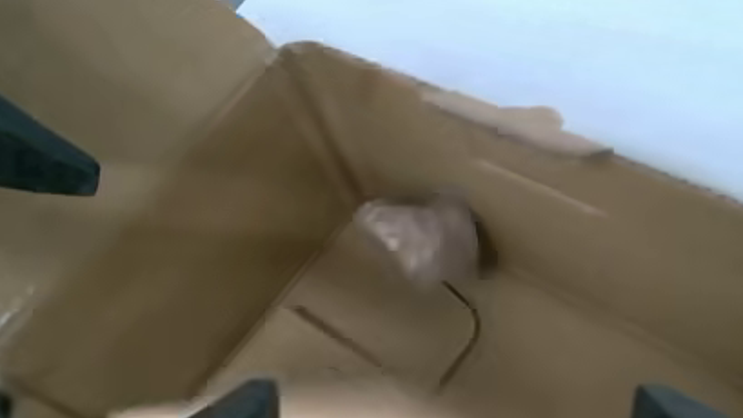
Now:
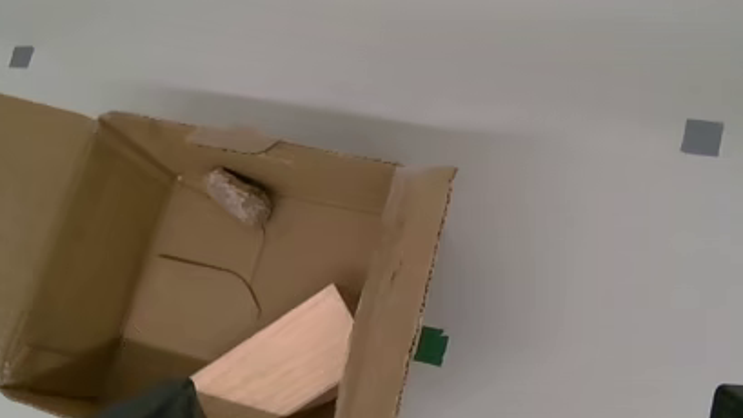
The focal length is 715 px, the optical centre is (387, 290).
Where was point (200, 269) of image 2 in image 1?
[347, 354]
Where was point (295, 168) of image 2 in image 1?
[593, 228]
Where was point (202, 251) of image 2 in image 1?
[361, 326]
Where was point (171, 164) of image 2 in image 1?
[366, 173]
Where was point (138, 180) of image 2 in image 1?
[306, 179]
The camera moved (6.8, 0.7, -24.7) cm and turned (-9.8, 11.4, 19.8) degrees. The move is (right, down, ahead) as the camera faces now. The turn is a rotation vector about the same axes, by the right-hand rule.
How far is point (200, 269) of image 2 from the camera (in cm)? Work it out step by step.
In image 1: (347, 354)
Lens distortion: small
Corrected for the turn = (347, 354) rotated by (9.8, -11.4, -19.8) degrees = (207, 269)
Disparity in x = 207 - 200 = 7 px, too small to triangulate
Depth: about 55.7 cm
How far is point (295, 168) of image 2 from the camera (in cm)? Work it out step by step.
In image 1: (593, 228)
Lens distortion: small
Corrected for the turn = (593, 228) rotated by (9.8, -11.4, -19.8) degrees = (399, 65)
Disparity in x = 399 - 295 = 104 px
Pixels from centre = 399 - 387 = 12 px
Depth = (focal length * move right - pixels from centre * move ahead) / disparity = (715 * 6.8 - 12 * (-24.7)) / 104 = (4862 - (-296.4)) / 104 = 5158.4 / 104 = 49.6 cm
